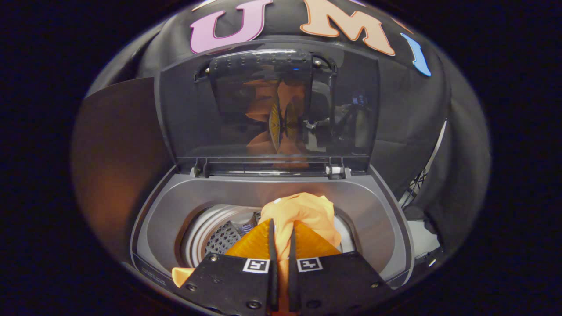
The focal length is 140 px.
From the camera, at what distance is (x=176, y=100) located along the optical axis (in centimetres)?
16.1

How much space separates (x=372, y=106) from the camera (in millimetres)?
168

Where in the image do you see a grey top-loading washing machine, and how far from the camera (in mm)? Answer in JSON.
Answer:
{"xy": [175, 205], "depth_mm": 188}

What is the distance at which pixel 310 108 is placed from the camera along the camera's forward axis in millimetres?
178

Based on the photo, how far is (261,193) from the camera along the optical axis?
0.711ft

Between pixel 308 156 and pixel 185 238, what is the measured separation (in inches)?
10.50

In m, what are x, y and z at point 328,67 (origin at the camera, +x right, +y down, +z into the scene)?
(0.057, -0.144, 0.139)

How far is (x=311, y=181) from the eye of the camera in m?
0.200

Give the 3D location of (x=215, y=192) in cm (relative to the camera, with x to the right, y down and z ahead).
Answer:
(-11.7, 5.6, 22.1)

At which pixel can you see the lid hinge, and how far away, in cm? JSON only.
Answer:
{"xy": [336, 171], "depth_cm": 20.8}

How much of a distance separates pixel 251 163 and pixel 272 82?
142 millimetres

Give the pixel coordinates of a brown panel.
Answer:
(118,166)

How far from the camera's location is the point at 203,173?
0.724 feet

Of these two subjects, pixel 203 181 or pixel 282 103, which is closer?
pixel 282 103

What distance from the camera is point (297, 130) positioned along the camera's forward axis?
197mm

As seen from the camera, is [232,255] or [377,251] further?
[377,251]

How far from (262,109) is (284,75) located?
60 millimetres

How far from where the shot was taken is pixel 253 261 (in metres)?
0.062

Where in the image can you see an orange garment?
[307,212]

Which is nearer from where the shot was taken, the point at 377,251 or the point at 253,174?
the point at 377,251

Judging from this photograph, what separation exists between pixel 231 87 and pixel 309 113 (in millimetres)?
115
